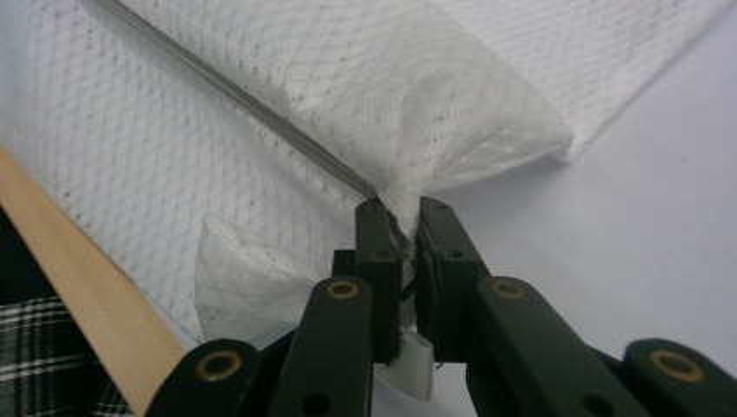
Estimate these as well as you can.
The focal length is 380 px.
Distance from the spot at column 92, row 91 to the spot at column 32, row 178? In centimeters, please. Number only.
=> 5.7
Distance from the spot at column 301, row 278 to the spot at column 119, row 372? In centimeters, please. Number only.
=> 9.5
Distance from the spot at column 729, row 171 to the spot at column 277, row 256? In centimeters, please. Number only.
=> 19.1
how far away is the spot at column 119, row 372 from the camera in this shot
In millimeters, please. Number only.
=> 148
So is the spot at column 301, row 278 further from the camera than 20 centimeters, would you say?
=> nope
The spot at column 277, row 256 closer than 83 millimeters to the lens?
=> nope
